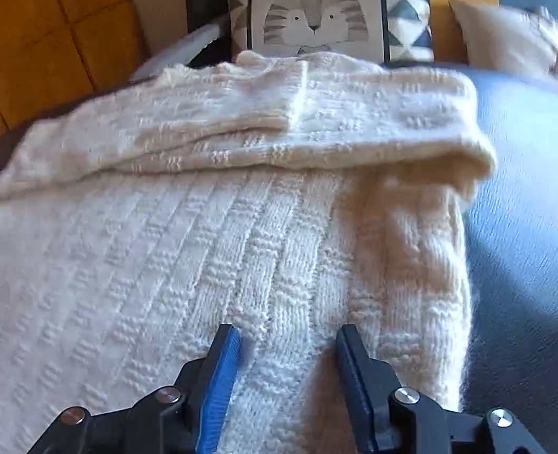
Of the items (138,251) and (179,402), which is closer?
(179,402)

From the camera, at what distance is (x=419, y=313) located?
105 mm

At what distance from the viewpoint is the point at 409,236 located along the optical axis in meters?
0.126

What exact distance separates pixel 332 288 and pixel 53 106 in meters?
1.085

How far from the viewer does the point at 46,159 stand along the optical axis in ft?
0.805

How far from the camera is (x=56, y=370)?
11.2cm

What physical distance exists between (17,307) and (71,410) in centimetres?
13.1

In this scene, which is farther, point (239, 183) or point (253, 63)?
point (253, 63)

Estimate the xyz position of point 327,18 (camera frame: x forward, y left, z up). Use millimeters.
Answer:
(628, -107, 477)

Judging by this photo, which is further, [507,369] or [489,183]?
[489,183]

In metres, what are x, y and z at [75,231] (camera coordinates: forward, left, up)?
(0.185, 0.135, -0.001)

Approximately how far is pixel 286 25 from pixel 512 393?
0.790 metres

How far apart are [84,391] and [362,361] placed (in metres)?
0.110

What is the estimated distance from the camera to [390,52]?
617 millimetres

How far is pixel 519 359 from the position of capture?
9.2 cm

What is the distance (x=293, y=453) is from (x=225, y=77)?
0.252m

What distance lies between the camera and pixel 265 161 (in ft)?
0.572

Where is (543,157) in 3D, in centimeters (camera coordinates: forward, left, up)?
(17.9, -19.5, 5.5)

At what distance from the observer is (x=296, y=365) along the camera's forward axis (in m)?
0.103

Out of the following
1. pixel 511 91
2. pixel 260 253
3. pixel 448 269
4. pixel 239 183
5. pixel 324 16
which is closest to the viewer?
pixel 448 269

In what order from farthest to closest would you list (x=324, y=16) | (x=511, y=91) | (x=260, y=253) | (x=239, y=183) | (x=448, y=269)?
1. (x=324, y=16)
2. (x=511, y=91)
3. (x=239, y=183)
4. (x=260, y=253)
5. (x=448, y=269)

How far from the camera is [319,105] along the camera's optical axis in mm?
200

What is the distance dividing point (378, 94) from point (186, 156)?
13.8 centimetres
